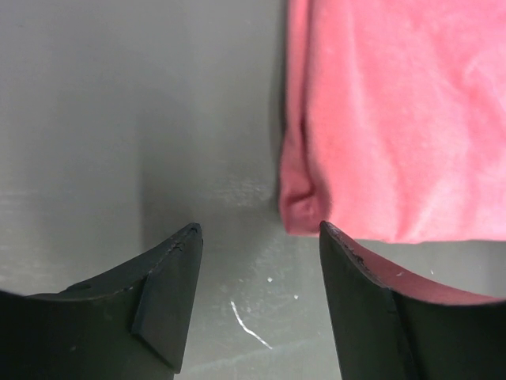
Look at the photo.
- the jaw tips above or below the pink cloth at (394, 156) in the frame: below
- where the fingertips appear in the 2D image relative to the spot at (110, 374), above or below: above
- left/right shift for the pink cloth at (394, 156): right: 8 cm
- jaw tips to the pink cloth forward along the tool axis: 5 cm
